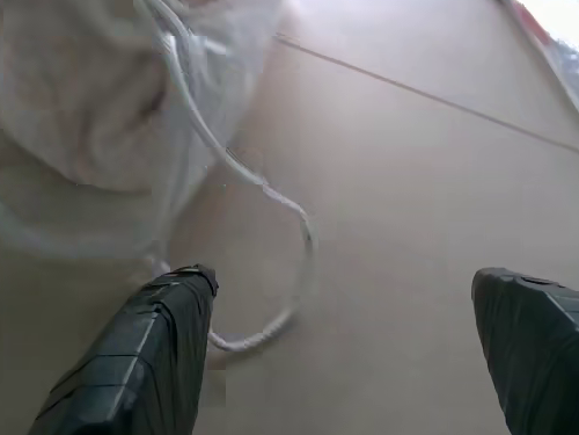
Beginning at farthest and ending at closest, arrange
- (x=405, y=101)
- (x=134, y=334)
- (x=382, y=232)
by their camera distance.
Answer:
(x=405, y=101), (x=382, y=232), (x=134, y=334)

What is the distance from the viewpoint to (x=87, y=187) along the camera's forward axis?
140mm

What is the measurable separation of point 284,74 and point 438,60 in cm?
8.5

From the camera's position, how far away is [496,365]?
8.5 centimetres

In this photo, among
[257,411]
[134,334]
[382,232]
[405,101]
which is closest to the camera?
[134,334]

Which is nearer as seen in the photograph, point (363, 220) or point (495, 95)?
point (363, 220)

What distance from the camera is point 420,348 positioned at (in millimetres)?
132

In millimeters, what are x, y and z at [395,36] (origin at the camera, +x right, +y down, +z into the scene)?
(59, -100, 255)

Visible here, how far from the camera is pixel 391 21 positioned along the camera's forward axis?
0.869ft

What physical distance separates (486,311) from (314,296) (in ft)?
0.197

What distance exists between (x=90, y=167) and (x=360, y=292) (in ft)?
0.293

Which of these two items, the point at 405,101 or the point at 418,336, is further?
the point at 405,101

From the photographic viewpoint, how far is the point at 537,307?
7.3 cm

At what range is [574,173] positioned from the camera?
0.643 feet

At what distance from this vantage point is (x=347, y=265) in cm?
15.1

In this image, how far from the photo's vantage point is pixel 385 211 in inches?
6.68

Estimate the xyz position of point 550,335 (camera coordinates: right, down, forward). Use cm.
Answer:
(4.0, 1.8, 6.8)

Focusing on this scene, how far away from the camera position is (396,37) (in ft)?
0.834

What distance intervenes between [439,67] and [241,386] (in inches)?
7.59

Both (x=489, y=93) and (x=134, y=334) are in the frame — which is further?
(x=489, y=93)

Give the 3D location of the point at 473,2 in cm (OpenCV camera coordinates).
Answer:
(11.5, -13.4, 28.8)

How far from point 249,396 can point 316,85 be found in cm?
15.0
